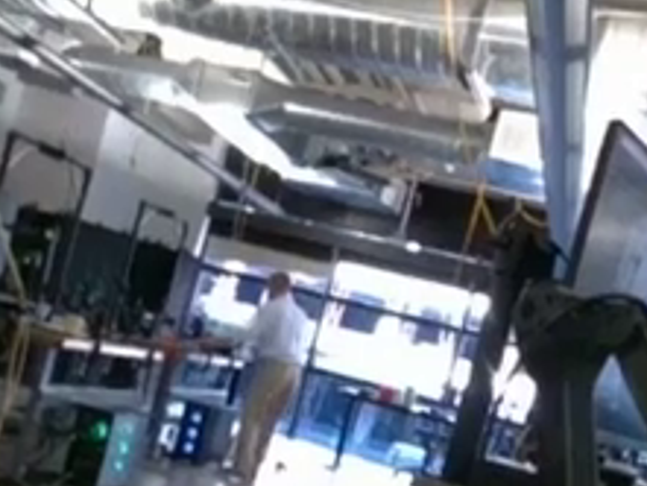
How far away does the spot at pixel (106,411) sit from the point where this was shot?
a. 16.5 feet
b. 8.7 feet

a

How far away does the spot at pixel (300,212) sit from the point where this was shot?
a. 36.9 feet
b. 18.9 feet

b

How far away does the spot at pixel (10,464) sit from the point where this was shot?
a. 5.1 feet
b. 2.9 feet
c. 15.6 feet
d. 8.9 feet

c

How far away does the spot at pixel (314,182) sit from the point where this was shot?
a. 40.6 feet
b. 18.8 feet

b

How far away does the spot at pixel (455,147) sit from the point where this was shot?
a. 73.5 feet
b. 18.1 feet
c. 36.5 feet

b

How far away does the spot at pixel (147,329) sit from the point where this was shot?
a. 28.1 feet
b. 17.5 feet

b

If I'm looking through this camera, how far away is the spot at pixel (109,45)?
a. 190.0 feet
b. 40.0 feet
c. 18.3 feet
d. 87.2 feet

c

